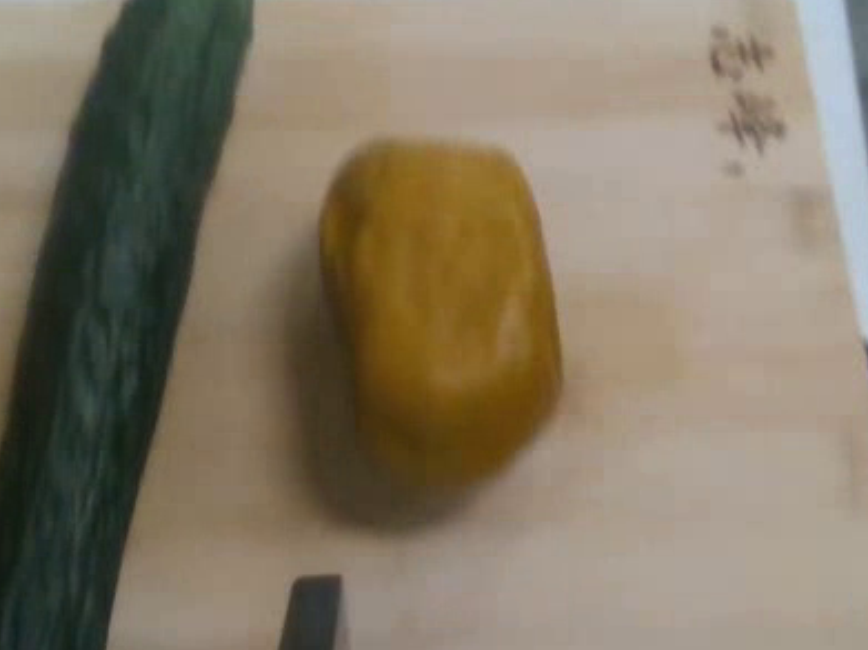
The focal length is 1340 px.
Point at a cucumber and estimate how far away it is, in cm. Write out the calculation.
Location: (92, 424)
Opposite edges: (11, 389), (156, 422)
Size in pixels = sqrt((156 - 11)^2 + (422 - 389)^2) = 149 px
Actual size: about 3.6 cm
Distance = focal length * actual size / size in pixels = 1340 * 3.6 / 149 = 32.4 cm
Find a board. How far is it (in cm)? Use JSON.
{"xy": [702, 515], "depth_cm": 35.3}
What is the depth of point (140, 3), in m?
0.37
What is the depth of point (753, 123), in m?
0.41
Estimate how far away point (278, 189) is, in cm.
39.1
